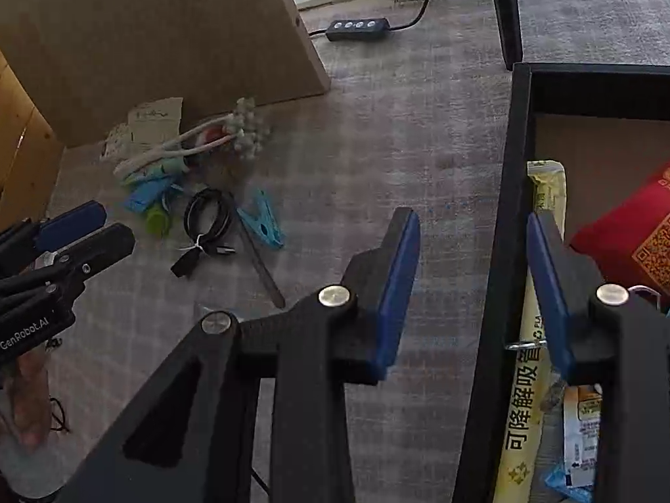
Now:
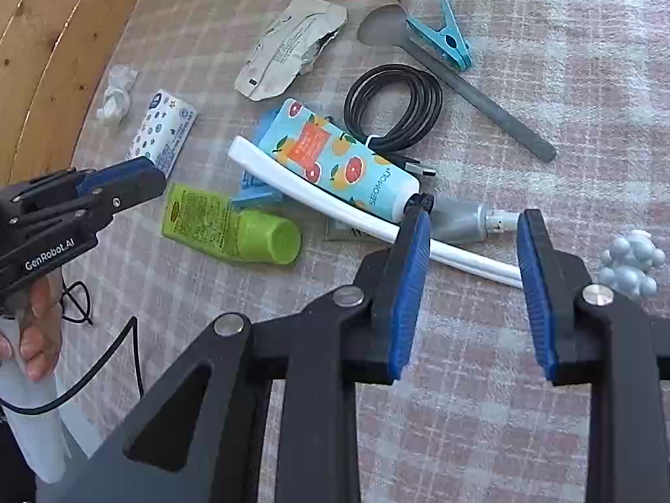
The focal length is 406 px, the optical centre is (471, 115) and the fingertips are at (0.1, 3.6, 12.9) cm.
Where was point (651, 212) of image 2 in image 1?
[405, 359]
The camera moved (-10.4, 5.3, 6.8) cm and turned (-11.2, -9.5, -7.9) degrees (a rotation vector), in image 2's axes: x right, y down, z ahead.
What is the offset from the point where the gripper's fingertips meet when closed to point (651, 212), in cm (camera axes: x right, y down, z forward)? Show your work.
In image 1: (405, 359)
Lens distortion: too large to triangulate
Depth by eye ≈ 17.5 cm
Right of the camera ≈ 8.5 cm
Down from the camera ≈ 4.6 cm
From the fingertips = (right, down, depth) − fingertips = (8.5, 4.6, 17.5) − (0.1, 3.6, 12.9) = (8.4, 1.0, 4.6) cm
Between the fingers? no
